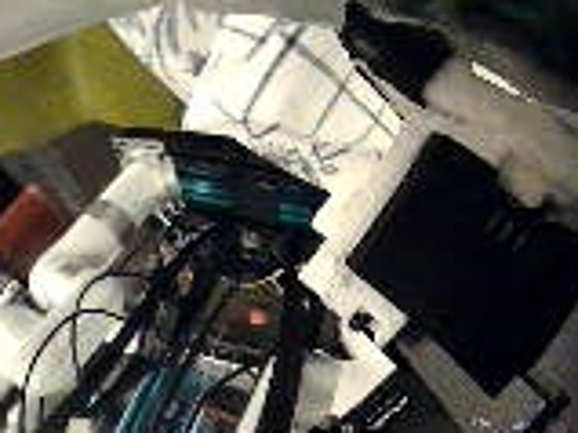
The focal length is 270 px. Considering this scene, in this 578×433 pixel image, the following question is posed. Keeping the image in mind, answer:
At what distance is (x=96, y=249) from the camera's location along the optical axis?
367 millimetres

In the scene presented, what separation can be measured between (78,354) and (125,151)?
38.2cm

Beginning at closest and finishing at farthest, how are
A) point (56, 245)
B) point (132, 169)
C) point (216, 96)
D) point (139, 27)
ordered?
point (216, 96), point (139, 27), point (56, 245), point (132, 169)

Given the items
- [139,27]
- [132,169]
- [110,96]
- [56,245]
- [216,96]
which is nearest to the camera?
[216,96]

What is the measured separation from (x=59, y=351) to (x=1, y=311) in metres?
0.12

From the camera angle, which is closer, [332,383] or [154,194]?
[332,383]

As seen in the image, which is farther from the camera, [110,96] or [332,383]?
[110,96]

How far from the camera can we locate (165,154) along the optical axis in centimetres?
47.2

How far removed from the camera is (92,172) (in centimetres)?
182.2

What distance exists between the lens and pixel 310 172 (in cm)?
36.5

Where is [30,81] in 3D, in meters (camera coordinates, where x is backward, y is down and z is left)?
(-0.524, -0.405, 0.695)

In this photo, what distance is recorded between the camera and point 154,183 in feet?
1.59

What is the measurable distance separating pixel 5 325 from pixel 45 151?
2081mm

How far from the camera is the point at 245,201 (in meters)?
0.52

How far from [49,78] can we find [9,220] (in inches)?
76.82

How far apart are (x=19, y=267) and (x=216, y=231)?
2.36 meters

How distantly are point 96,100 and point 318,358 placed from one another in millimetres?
953

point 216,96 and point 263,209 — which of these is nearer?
point 216,96

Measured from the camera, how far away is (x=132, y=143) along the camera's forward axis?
467 millimetres

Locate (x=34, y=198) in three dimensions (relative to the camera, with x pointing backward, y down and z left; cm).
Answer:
(-185.2, -22.5, 225.4)

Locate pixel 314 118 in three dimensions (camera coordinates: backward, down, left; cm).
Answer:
(-17.2, -6.2, -1.7)

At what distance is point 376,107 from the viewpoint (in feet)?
0.67

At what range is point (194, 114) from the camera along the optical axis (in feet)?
0.64
